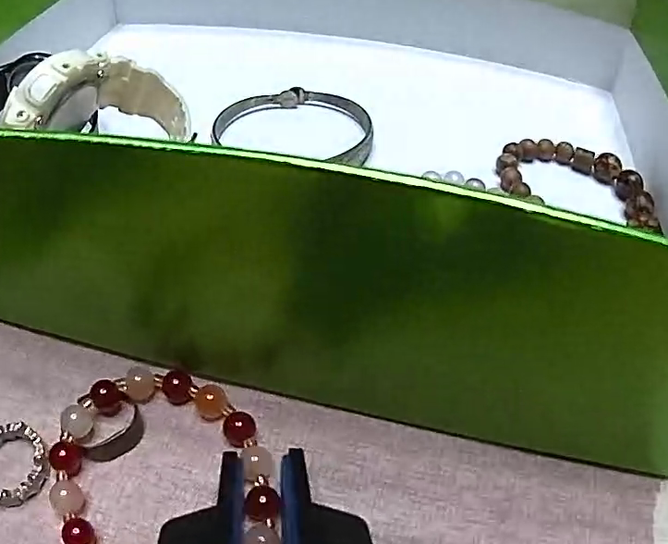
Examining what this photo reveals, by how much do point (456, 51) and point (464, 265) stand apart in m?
0.205

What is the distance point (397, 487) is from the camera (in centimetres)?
12.5

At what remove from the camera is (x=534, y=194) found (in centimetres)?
18.4

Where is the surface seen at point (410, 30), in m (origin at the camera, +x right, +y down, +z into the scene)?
(0.039, -0.117, 0.259)

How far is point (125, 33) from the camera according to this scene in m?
0.278

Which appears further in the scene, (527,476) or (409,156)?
(409,156)

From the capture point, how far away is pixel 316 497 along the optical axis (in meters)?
0.123

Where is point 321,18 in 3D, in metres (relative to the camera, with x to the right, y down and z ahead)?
(-0.004, -0.126, 0.265)

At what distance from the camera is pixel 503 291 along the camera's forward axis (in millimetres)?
93

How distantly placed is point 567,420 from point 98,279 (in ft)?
0.359

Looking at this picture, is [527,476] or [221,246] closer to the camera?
[221,246]

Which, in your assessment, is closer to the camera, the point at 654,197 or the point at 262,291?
the point at 262,291

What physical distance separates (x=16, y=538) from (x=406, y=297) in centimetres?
10.5

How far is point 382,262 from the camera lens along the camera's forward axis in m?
0.095

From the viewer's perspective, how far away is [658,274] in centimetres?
8.1

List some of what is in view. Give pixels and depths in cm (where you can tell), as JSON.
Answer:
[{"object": "silver ring", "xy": [8, 462]}, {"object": "cream watch", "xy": [89, 87], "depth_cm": 16.7}, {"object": "green box", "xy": [291, 268], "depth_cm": 10.2}, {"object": "red-and-peach bead bracelet", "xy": [163, 453]}, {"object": "brown bead bracelet", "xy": [579, 167]}, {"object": "metal bangle", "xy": [291, 129]}]

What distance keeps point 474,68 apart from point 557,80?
0.043 meters

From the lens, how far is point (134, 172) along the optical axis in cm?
9.2
